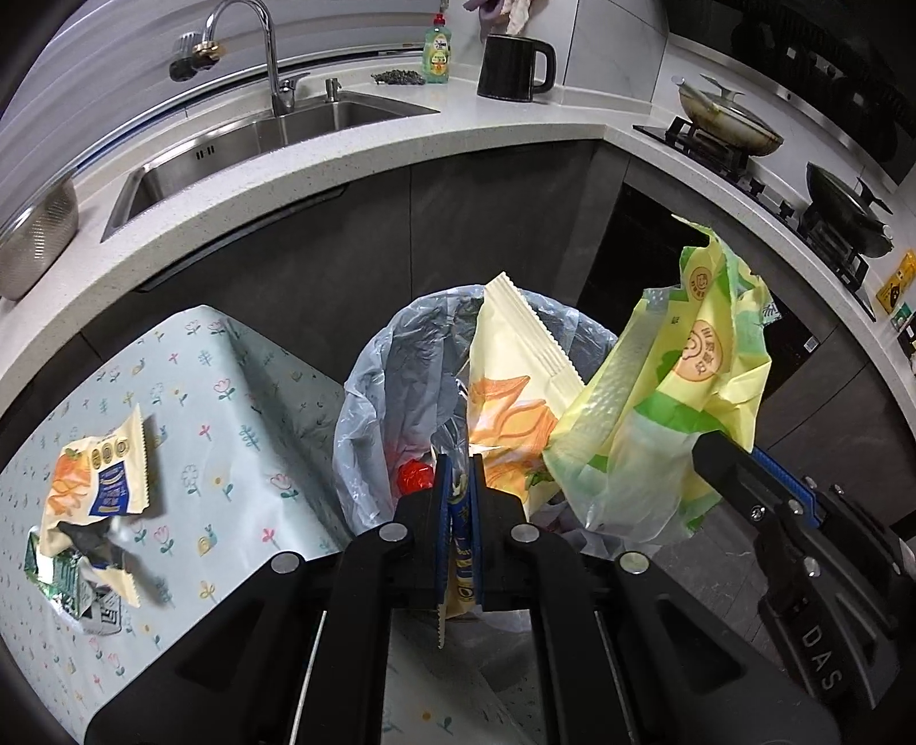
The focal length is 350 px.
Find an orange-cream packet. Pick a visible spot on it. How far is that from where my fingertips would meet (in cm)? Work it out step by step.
Where the fingertips would meet: at (458, 464), depth ≈ 13.1 cm
Orange-cream packet: at (526, 381), depth ≈ 14.7 cm
Ahead = object depth - fingertip depth = 14.7 - 13.1 = 1.6 cm
Right of the fingertips ≈ 2.8 cm
Down from the fingertips ≈ -3.1 cm
Total distance = sqrt(ahead^2 + right^2 + down^2) = sqrt(1.6^2 + 2.8^2 + (-3.1)^2) = 4.5 cm
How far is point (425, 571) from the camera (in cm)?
7.0
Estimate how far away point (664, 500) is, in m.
0.116
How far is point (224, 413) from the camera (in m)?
0.219
